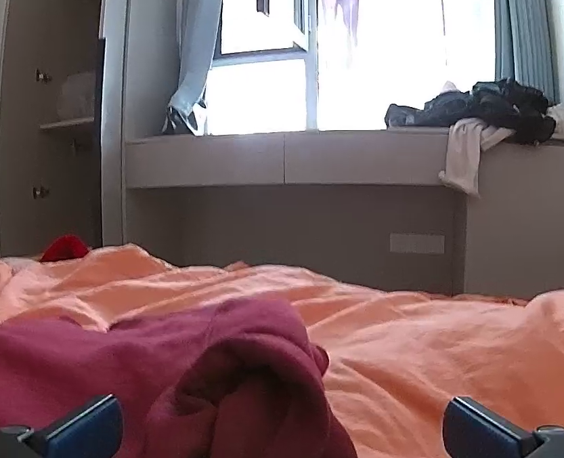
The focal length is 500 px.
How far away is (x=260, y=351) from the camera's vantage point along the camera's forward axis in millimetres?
168

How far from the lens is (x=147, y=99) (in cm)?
219.1

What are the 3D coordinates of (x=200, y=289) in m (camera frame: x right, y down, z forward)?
(-0.115, 0.084, 0.696)

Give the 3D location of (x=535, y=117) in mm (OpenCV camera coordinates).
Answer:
(895, -418, 1602)

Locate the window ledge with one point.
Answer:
(277, 154)

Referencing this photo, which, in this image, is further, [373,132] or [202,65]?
[202,65]

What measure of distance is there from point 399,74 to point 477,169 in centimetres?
103.6

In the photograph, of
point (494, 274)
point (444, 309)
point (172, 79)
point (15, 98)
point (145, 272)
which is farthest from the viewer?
point (172, 79)

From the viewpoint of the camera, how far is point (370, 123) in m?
2.525

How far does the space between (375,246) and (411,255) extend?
0.581 ft

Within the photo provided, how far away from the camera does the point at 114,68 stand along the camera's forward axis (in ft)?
6.336

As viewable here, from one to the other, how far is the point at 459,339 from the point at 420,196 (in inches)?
75.84

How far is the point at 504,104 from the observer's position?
1.645 m

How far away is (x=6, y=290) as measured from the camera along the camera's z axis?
73.8 cm

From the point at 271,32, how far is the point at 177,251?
1254 millimetres

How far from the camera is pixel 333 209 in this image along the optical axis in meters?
2.353

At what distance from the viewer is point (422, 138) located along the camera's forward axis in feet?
5.742

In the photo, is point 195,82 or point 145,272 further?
point 195,82
